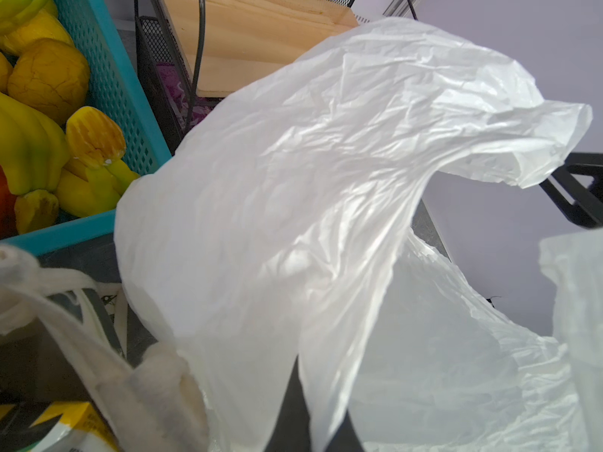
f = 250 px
- For my depth test, please say which of pixel 438,59 and pixel 598,101 is the farther object.
= pixel 598,101
- For my depth test, please say which of pixel 330,20 and pixel 390,71 is the farther object.
= pixel 330,20
- Quick one: depth of pixel 446,111 in m?
= 0.106
